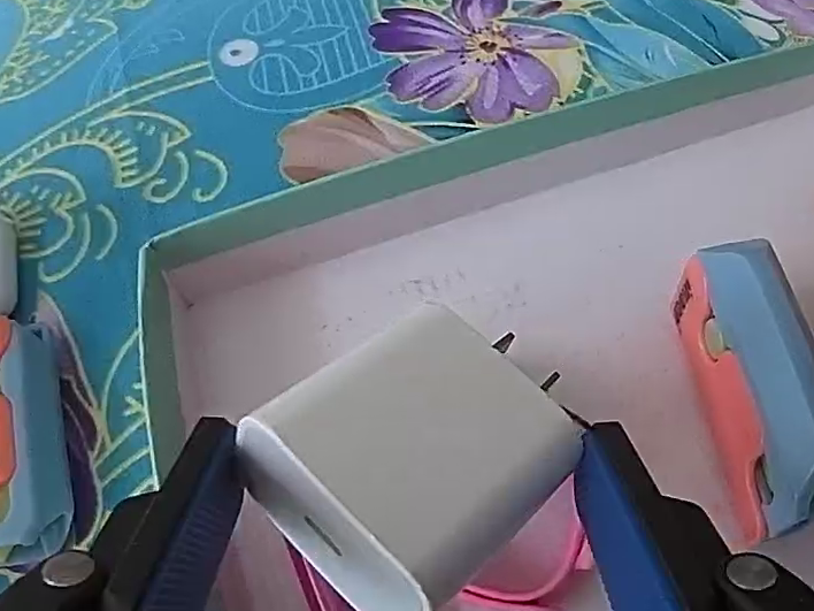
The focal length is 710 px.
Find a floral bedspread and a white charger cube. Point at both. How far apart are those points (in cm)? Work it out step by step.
Floral bedspread: pixel (238, 45), depth ≈ 26.1 cm
White charger cube: pixel (411, 455), depth ≈ 10.2 cm
Gap across the image ≈ 12.7 cm
Depth gap = 26.1 − 10.2 = 15.9 cm
Total distance = √(gap across the image² + depth gap²) = √(12.7² + 15.9²) = 20.3 cm
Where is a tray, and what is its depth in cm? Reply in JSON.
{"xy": [558, 227], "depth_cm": 20.6}
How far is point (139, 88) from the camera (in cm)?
25.2
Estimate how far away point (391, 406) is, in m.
0.11
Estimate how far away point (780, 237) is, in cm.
19.8
